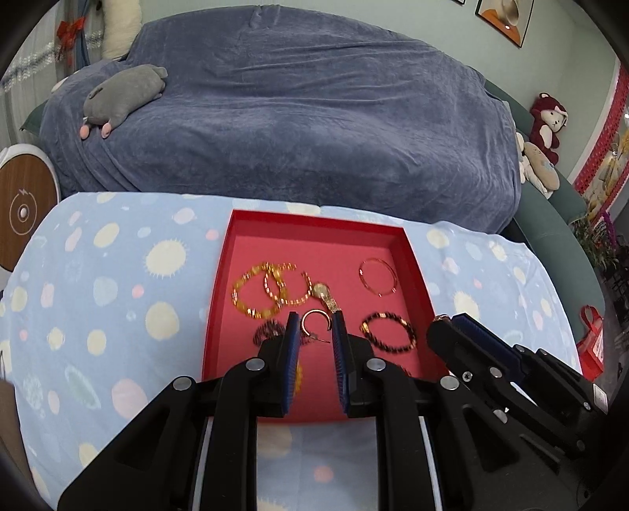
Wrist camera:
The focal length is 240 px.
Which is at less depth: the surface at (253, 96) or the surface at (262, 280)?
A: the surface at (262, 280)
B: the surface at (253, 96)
A
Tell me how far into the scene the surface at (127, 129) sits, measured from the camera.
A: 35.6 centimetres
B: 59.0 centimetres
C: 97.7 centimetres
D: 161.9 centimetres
B
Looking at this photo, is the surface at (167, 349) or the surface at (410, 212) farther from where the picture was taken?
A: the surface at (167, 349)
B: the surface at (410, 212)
B
